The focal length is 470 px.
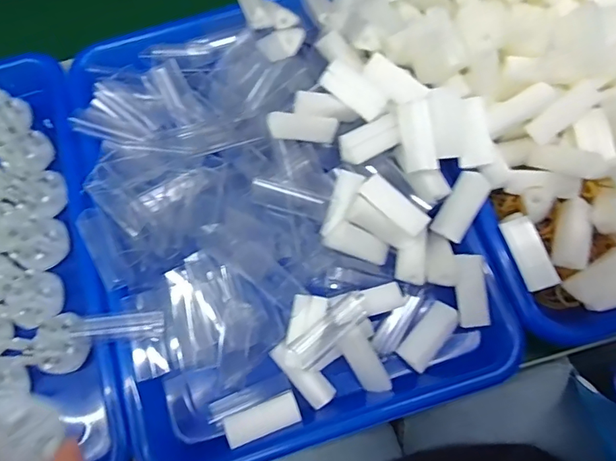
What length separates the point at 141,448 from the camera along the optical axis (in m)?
0.279

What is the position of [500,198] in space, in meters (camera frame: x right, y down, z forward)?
(0.136, -0.023, 0.336)

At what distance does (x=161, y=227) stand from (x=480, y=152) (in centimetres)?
21.7

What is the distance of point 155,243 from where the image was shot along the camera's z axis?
0.309 m

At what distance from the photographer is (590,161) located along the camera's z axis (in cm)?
29.7

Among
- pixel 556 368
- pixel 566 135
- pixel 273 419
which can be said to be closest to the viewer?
pixel 273 419

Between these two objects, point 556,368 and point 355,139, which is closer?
point 355,139

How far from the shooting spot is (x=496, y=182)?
312mm

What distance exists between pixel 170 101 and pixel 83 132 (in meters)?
0.068

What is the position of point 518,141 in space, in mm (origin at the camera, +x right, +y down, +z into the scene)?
(145, -62, 327)

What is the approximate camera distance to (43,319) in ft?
1.039

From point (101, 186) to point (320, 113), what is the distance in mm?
154

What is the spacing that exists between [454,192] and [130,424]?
25.1cm

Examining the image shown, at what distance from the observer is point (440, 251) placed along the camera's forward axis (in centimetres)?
30.9

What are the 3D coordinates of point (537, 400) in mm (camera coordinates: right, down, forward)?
(210, 156, 445)

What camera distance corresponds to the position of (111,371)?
0.958ft

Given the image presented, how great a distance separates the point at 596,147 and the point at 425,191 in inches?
4.49

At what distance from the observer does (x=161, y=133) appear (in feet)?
1.103

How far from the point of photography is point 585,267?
11.99 inches

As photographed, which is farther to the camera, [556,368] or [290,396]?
[556,368]

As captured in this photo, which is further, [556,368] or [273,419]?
[556,368]

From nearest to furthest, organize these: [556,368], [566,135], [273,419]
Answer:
[273,419]
[566,135]
[556,368]

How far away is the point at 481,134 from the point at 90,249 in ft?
0.881
